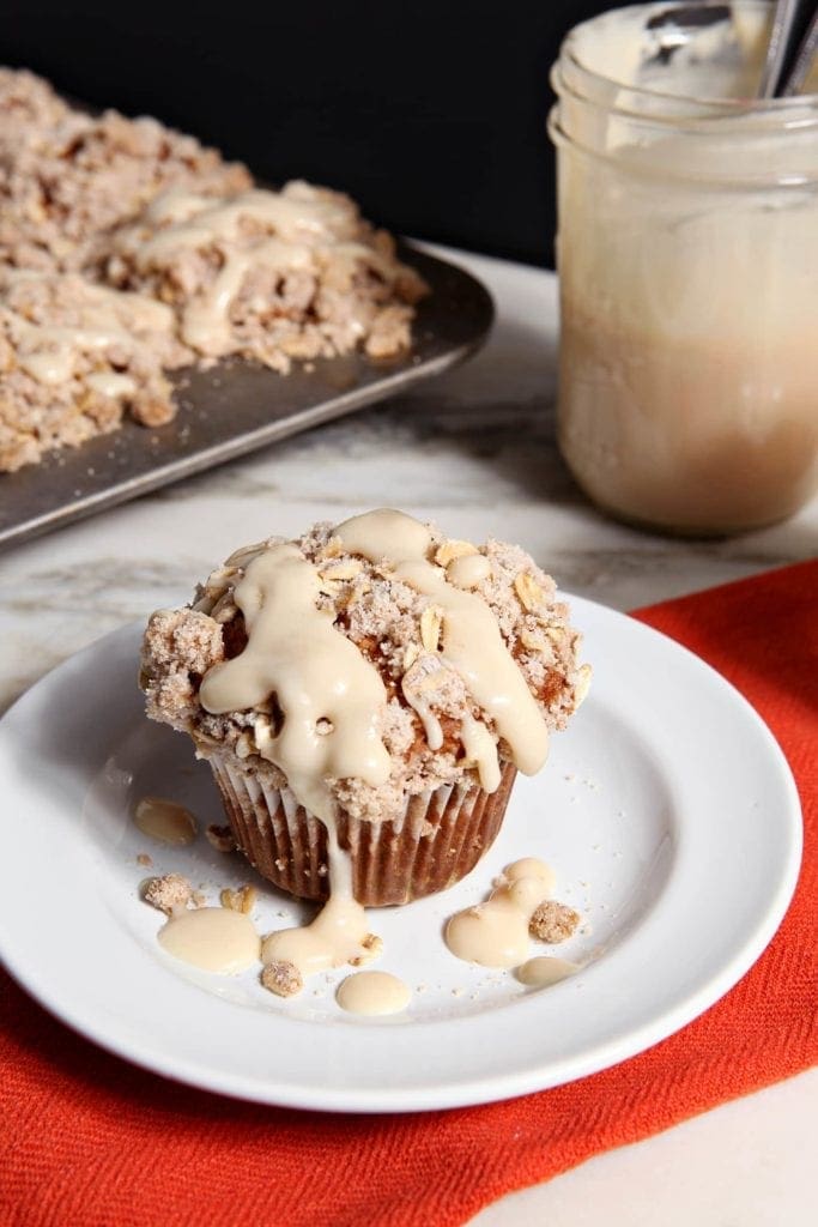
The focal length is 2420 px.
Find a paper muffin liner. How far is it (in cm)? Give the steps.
Location: (371, 847)
Edge pixels: (232, 829), (492, 841)
Size in pixels = sqrt((492 - 232)**2 + (841 - 829)**2) = 260 px
Real size ~ 5.2 cm
Depth = focal length * real size / size in pixels = 2420 * 5.2 / 260 = 48.4 cm
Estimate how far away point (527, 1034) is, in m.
0.43
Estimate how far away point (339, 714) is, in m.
0.45
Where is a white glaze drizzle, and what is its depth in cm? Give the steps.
Location: (303, 682)
Edge pixels: (256, 557), (329, 820)
Size in pixels = sqrt((329 - 256)**2 + (820 - 557)**2) = 273 px
Real size ~ 5.1 cm
Depth = focal length * real size / size in pixels = 2420 * 5.1 / 273 = 45.2 cm
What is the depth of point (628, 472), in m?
0.61
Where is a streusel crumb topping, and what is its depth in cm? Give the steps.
Location: (380, 645)
Edge pixels: (141, 674), (575, 652)
Size in pixels = sqrt((575 - 141)**2 + (674 - 652)**2) = 435 px
Real size ~ 8.4 cm
Depth = focal length * real size / size in pixels = 2420 * 8.4 / 435 = 46.7 cm
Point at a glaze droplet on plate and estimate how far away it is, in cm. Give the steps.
Location: (502, 918)
Edge pixels: (465, 960), (547, 865)
Size in pixels = sqrt((547 - 465)**2 + (960 - 865)**2) = 125 px
Real size ~ 2.5 cm
Depth = focal length * real size / size in pixels = 2420 * 2.5 / 125 = 48.4 cm
